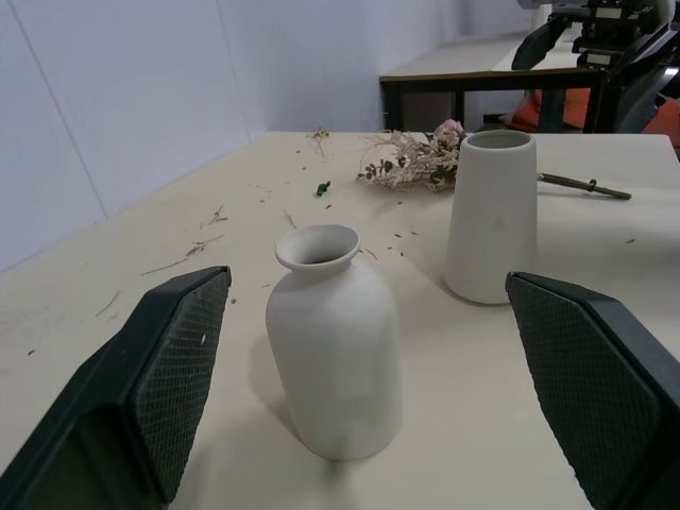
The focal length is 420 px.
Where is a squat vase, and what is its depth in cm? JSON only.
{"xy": [335, 351], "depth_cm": 20.9}
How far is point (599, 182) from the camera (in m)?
0.53
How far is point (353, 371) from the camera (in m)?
0.21
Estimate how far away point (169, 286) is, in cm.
8.1
